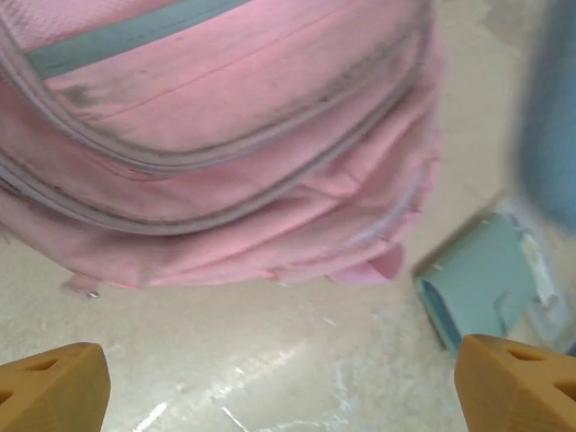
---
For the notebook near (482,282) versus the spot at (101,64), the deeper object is the notebook near (482,282).
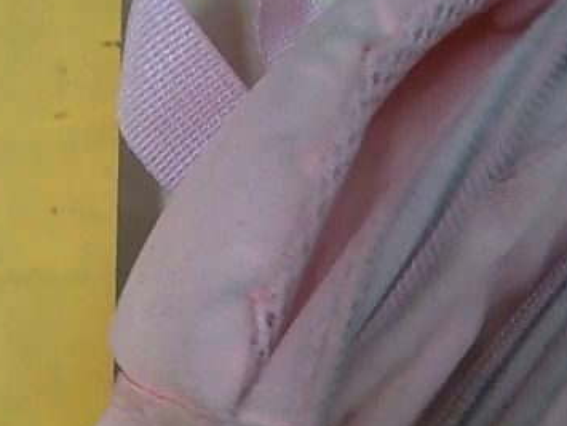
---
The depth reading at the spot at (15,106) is 11.6 cm.
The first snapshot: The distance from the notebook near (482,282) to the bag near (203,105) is 26.8 cm.
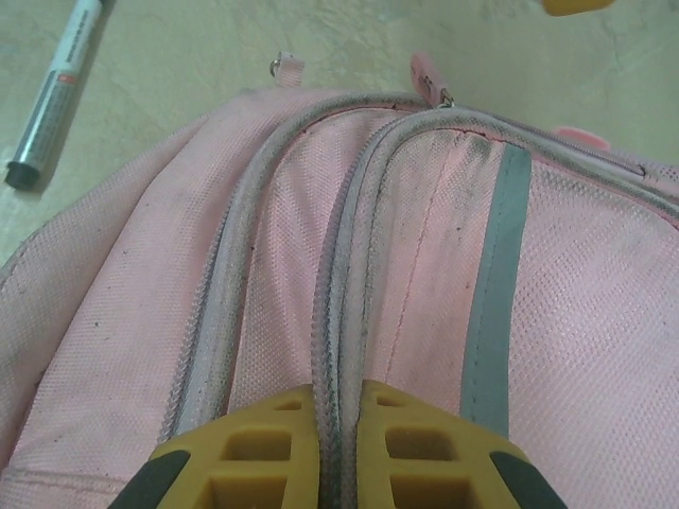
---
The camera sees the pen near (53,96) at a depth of 17.6 cm.
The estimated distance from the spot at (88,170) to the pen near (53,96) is 3.5 cm.
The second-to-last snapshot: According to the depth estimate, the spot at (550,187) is 11.9 cm from the camera.
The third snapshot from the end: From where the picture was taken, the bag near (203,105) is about 15.4 cm away.
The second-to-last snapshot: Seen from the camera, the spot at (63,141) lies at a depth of 11.6 cm.
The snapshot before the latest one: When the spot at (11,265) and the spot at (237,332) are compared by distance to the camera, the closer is the spot at (237,332).
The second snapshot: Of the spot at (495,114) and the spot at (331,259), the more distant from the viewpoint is the spot at (495,114).
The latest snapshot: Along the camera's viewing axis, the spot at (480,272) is 11.8 cm out.
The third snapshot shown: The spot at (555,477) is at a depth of 11.2 cm.
